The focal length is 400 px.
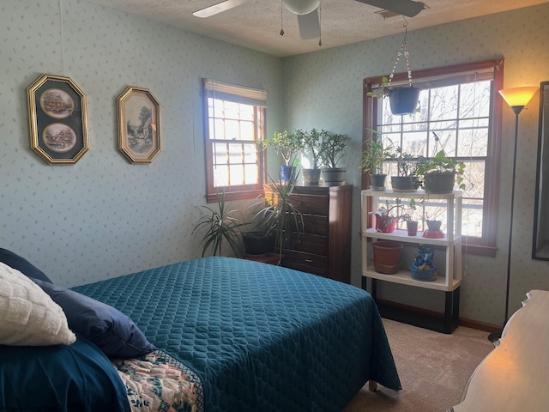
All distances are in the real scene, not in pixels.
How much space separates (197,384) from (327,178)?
2825 millimetres

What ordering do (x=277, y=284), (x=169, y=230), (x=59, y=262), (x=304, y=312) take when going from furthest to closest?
(x=169, y=230) > (x=59, y=262) > (x=277, y=284) > (x=304, y=312)

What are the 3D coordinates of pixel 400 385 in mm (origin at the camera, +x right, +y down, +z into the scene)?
(732, 1046, 2350)

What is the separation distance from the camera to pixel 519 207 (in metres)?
3.18

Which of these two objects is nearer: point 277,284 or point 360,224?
point 277,284

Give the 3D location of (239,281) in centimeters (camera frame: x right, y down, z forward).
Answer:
(-22, 47, 252)

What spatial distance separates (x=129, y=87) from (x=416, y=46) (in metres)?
2.50

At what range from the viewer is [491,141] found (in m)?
3.28

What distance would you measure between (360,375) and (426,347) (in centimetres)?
107

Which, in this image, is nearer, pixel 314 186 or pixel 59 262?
pixel 59 262

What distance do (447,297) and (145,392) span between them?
2.69 m

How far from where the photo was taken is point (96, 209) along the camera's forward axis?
3090mm

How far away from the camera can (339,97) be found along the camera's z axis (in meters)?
4.14

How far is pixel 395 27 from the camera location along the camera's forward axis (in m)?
3.51

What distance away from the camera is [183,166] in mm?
3682

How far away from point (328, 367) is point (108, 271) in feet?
6.57

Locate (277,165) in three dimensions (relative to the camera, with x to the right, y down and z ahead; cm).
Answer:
(3, -47, 463)

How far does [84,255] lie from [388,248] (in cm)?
251

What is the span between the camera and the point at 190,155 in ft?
12.2

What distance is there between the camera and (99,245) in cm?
312

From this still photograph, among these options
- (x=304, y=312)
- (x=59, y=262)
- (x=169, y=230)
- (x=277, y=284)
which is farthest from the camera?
(x=169, y=230)

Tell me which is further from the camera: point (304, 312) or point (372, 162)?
point (372, 162)

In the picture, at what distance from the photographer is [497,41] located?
319 cm
